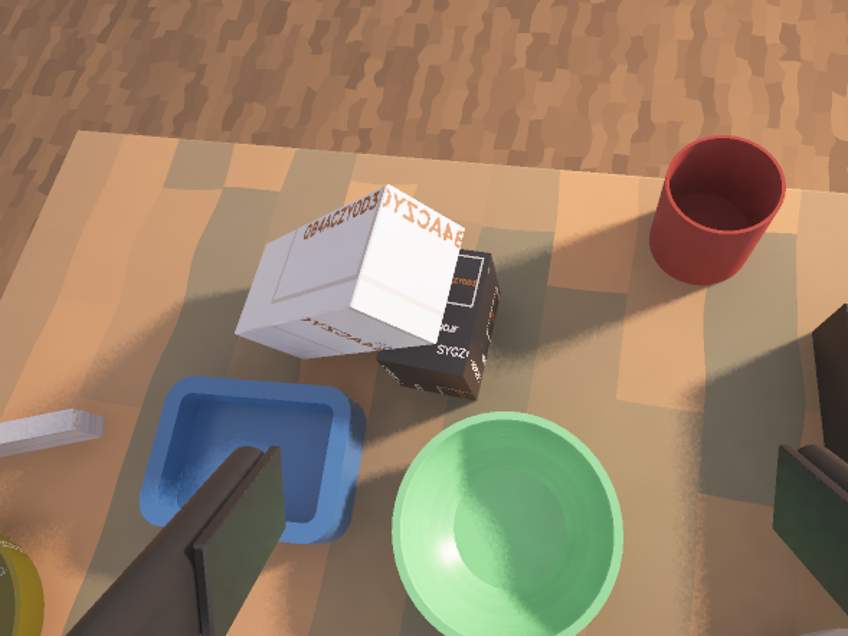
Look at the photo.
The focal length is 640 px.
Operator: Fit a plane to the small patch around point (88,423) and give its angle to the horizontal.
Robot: 90°
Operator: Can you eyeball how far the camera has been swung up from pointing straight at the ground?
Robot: 23°
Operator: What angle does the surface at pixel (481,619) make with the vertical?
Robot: 38°
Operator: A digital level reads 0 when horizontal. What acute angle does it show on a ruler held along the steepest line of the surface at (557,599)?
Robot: 46°
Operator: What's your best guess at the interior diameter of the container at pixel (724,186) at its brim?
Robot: 1.5 inches
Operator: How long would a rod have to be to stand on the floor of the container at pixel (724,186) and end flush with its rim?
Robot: 1.6 inches
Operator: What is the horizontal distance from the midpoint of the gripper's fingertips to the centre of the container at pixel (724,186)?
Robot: 5.3 inches
